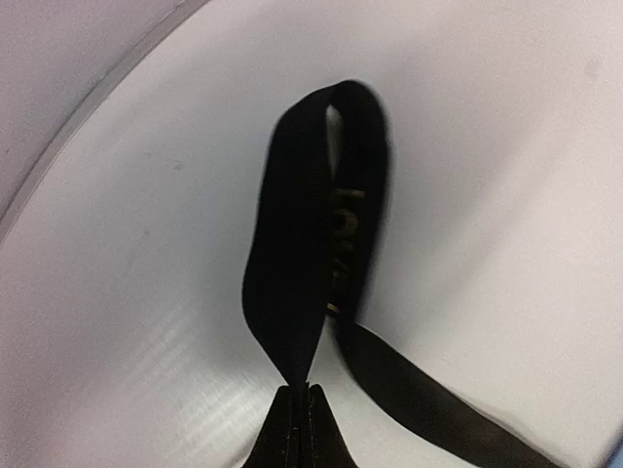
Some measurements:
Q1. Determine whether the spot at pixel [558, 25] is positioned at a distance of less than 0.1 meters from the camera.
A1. no

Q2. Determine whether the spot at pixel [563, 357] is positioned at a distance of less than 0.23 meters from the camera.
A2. yes

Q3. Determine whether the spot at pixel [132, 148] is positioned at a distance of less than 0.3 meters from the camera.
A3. yes

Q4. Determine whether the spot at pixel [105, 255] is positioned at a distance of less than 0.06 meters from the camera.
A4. no

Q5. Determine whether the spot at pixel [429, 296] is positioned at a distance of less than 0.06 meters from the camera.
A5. no

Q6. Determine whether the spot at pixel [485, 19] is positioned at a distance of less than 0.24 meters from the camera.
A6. yes

